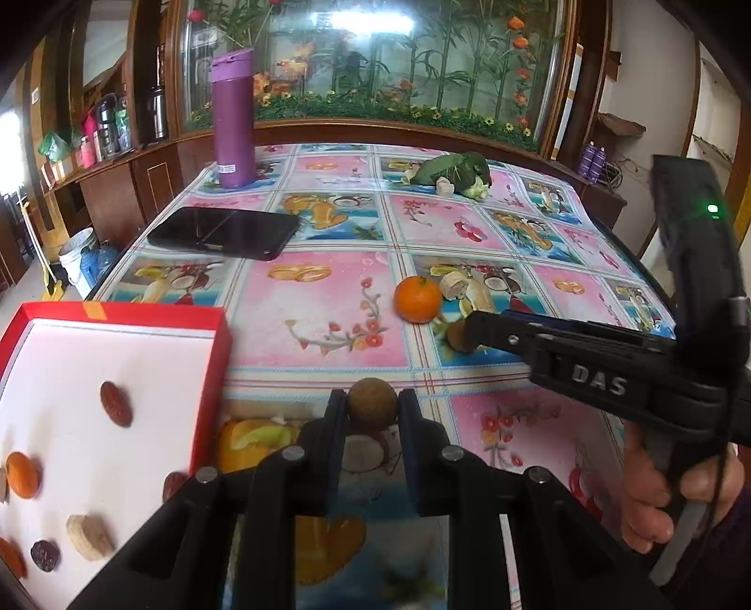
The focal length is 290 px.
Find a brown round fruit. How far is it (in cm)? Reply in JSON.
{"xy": [371, 399], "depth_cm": 11.2}
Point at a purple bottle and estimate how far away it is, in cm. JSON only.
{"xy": [243, 149], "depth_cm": 33.5}
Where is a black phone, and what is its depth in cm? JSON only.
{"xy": [246, 233], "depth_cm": 25.7}
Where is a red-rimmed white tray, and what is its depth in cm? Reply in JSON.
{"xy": [168, 354], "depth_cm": 15.8}
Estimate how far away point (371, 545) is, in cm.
10.8
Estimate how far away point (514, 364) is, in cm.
19.3
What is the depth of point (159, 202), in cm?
103.0
